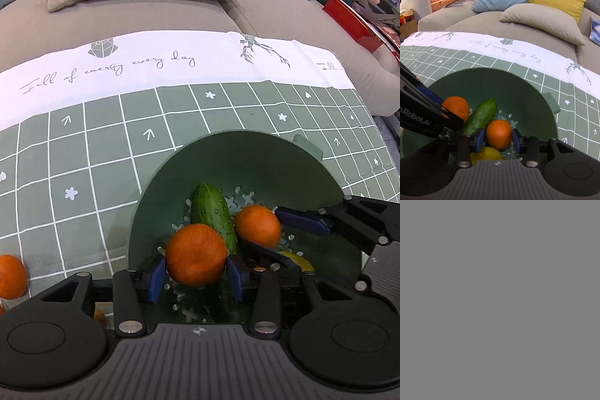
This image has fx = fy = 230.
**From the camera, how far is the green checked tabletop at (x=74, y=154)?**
Around 22.4 cm.

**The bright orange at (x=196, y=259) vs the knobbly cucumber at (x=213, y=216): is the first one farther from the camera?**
No.

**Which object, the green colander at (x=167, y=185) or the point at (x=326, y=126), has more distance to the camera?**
The point at (x=326, y=126).

